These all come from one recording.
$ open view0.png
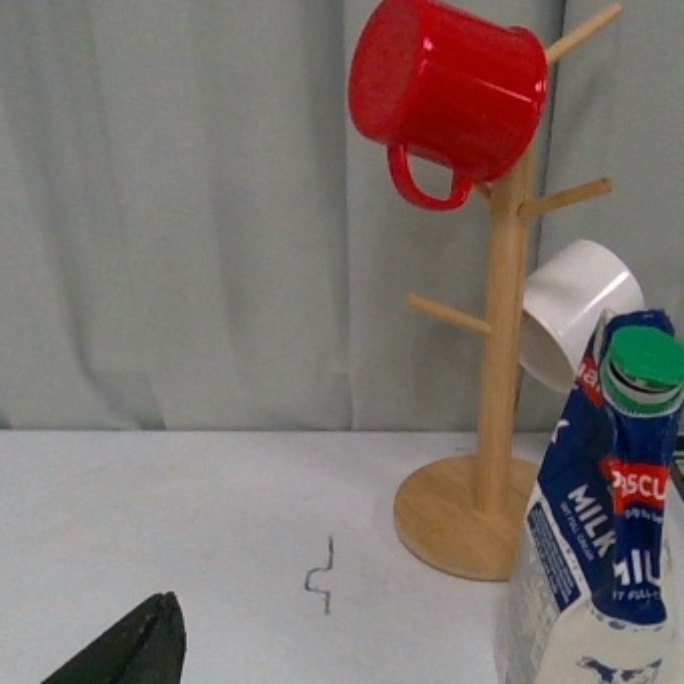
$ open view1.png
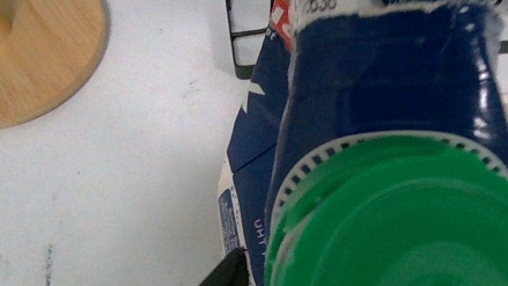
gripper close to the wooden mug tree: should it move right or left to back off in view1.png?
right
